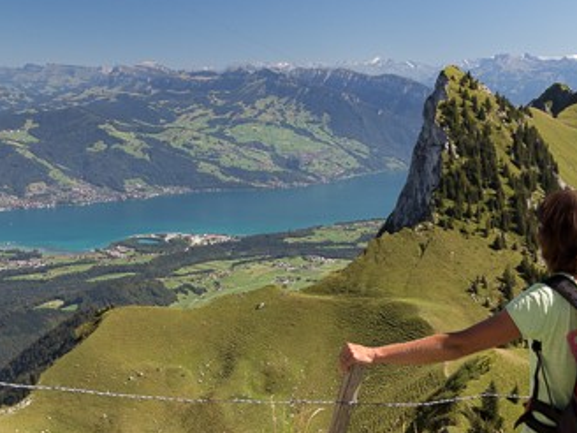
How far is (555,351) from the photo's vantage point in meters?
4.52

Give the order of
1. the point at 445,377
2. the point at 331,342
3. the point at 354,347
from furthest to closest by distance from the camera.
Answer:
the point at 331,342, the point at 445,377, the point at 354,347

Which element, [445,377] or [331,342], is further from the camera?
[331,342]

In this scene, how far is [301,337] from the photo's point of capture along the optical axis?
79.3 m

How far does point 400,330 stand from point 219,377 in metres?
21.2

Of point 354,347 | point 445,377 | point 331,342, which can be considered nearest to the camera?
point 354,347

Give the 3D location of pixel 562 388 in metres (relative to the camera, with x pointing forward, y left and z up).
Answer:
(4.54, -1.90, -1.20)

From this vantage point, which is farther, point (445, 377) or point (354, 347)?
point (445, 377)

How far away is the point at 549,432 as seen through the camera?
15.0ft

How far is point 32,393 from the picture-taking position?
79.7 metres

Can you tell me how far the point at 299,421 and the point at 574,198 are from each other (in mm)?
3368

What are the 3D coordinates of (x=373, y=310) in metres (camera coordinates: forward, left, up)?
(77.16, -9.90, -11.04)

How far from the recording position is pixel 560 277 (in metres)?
4.57

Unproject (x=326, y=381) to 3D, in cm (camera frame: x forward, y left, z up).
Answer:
(7103, -414, -1754)

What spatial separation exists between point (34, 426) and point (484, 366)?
4909 centimetres

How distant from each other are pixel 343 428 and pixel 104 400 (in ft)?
246

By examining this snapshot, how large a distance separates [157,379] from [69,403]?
9.70 m

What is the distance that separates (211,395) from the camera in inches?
2871

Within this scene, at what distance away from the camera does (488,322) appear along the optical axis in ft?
15.1

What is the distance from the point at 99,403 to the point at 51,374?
6461 mm

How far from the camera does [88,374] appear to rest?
77194 millimetres

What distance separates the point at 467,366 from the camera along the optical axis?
50.6 m
